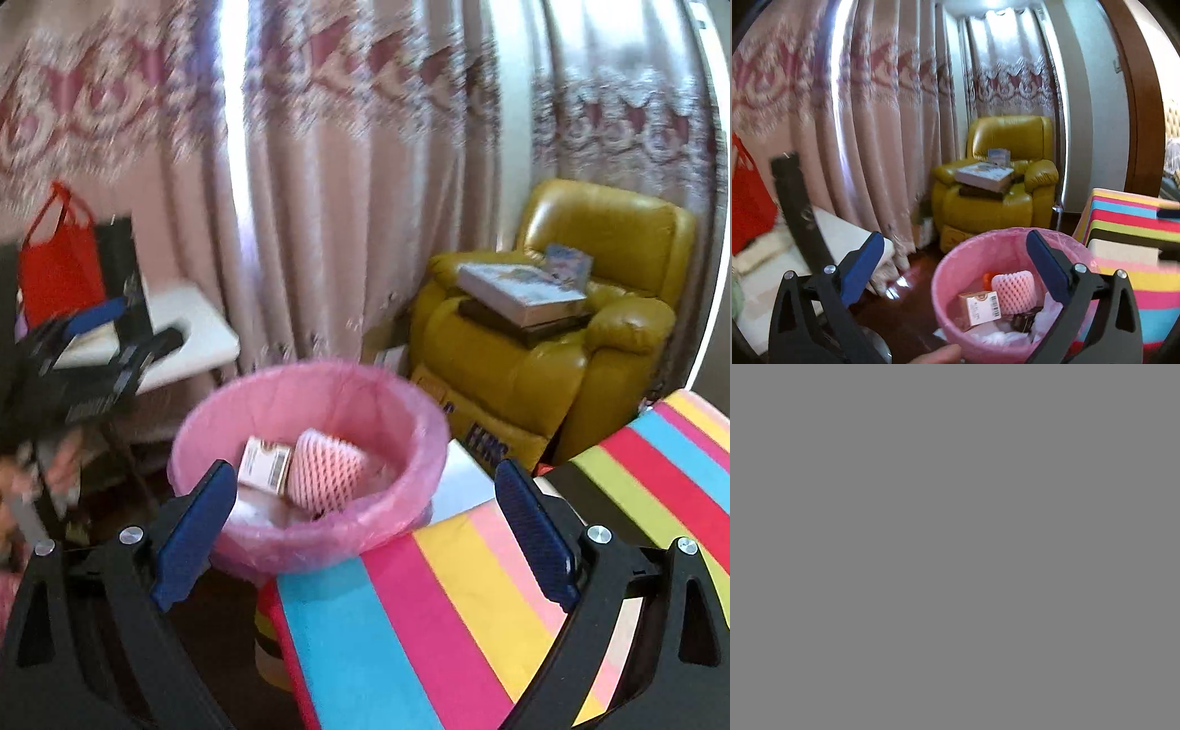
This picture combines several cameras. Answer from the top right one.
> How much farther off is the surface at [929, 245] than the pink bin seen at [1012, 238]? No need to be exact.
104 cm
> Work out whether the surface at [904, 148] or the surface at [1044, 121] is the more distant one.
the surface at [1044, 121]
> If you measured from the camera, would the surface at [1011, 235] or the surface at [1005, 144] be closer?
the surface at [1011, 235]
